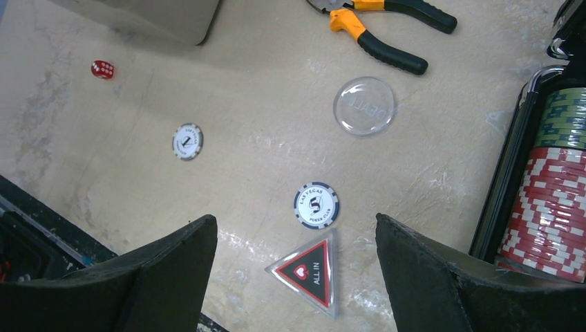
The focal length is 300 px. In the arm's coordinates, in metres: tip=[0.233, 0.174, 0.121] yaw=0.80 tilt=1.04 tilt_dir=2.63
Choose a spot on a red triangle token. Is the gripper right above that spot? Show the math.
Red triangle token: pixel (304, 270)
Going straight down, the gripper lands at: (348, 223)
Error right in the picture ~ -0.036 m
Error up in the picture ~ -0.038 m
Picture right, in the arm's axes = (cos(yaw), sin(yaw)) = (cos(0.80), sin(0.80)) = (0.697, 0.717)
Picture up, in the arm's axes = (-sin(yaw), cos(yaw)) = (-0.717, 0.697)
Move = error right * picture right + error up * picture up = -0.036 * (0.697, 0.717) + (-0.038) * (-0.717, 0.697) = (0.002, -0.052) m
New position = tip + move = (0.233, 0.174) + (0.002, -0.052) = (0.235, 0.122) m
Distance to move = sqrt(0.002**2 + (-0.052)**2) = 0.052 m
Lined up (within 0.02 m)? 0.052 >= 0.02, so no
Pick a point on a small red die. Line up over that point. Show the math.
Small red die: pixel (102, 69)
Going straight down, the gripper lands at: (348, 223)
Error right in the picture ~ -0.296 m
Error up in the picture ~ 0.187 m
Picture right, in the arm's axes = (cos(yaw), sin(yaw)) = (cos(0.80), sin(0.80)) = (0.697, 0.717)
Picture up, in the arm's axes = (-sin(yaw), cos(yaw)) = (-0.717, 0.697)
Move = error right * picture right + error up * picture up = -0.296 * (0.697, 0.717) + 0.187 * (-0.717, 0.697) = (-0.340, -0.082) m
New position = tip + move = (0.233, 0.174) + (-0.340, -0.082) = (-0.107, 0.092) m
Distance to move = sqrt((-0.340)**2 + (-0.082)**2) = 0.350 m
Lined up to begin with (within 0.02 m)? 0.350 >= 0.02, so no
